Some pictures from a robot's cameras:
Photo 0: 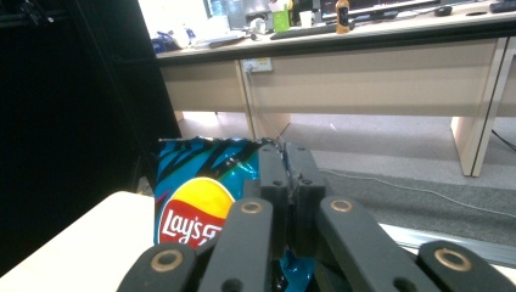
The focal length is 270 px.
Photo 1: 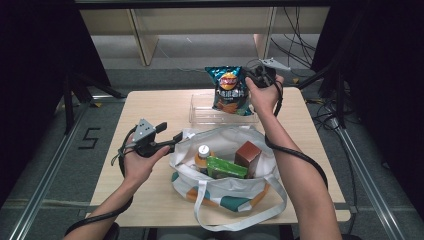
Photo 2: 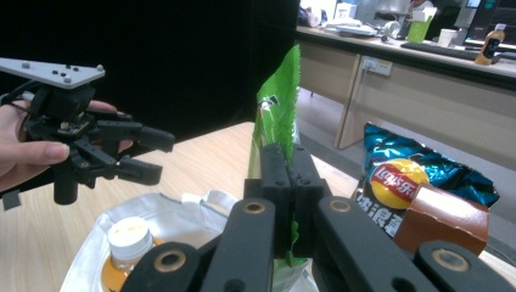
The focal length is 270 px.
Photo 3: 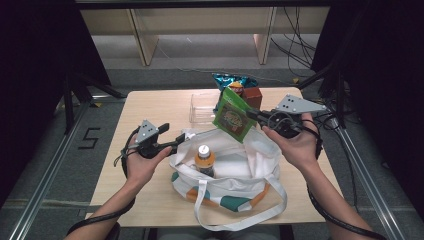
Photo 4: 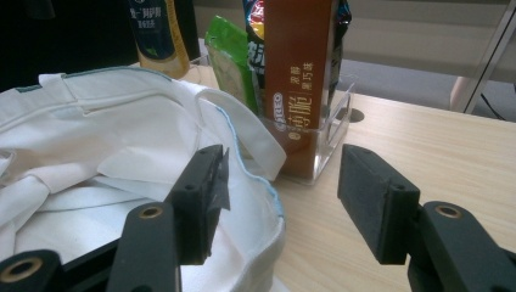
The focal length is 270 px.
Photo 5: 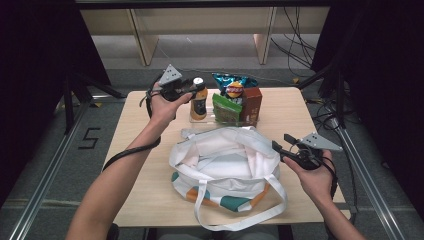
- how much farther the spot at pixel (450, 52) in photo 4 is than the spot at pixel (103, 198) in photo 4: 0.94 m
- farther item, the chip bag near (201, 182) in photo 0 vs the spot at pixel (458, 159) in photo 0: the spot at pixel (458, 159) in photo 0
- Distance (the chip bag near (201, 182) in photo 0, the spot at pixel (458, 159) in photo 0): 1.68 m
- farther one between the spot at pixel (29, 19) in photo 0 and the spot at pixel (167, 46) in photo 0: the spot at pixel (167, 46) in photo 0
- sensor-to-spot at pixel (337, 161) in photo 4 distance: 0.34 m
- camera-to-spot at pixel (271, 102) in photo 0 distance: 1.50 m
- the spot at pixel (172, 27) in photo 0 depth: 1.73 m
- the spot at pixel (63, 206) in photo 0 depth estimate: 1.15 m
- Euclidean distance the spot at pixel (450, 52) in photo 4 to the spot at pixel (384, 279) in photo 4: 1.40 m
